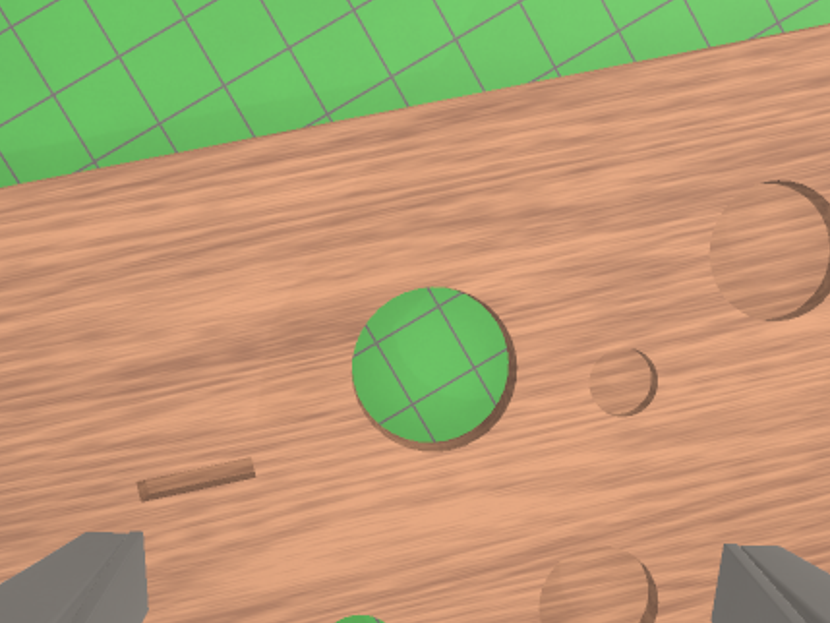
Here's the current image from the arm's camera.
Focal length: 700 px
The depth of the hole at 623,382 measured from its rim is 3 mm.
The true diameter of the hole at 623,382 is 14 mm.
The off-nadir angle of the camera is 6 degrees.
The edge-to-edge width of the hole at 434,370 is 33 mm.
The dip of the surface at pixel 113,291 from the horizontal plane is 0 degrees.
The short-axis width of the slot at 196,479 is 4 mm.
